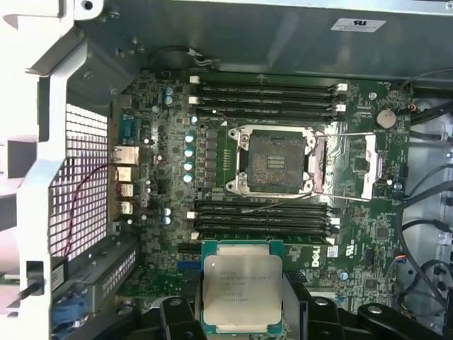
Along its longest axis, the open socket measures 13.5 cm.
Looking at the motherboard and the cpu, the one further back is the motherboard.
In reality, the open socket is 7.0 cm wide.
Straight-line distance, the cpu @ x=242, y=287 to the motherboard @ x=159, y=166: 18.3 cm.
